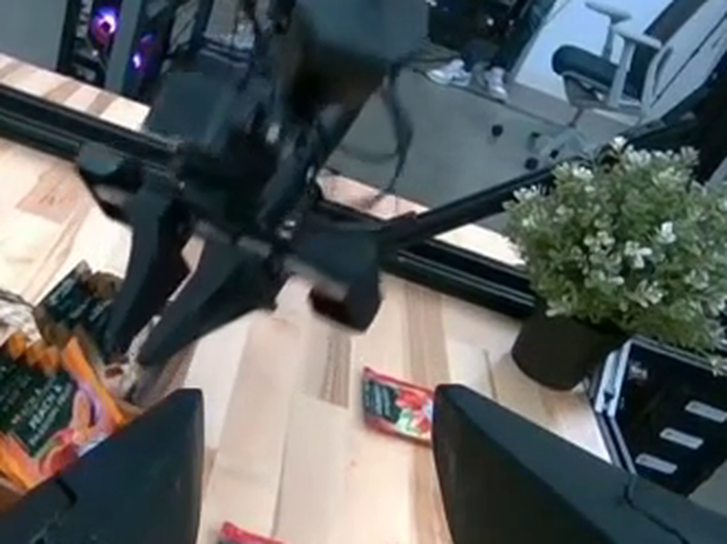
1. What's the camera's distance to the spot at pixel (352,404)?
539 mm
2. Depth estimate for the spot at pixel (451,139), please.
3816 mm
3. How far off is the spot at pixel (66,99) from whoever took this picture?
748 mm
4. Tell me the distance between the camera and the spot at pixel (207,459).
438 mm
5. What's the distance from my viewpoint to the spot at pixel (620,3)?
4095 mm
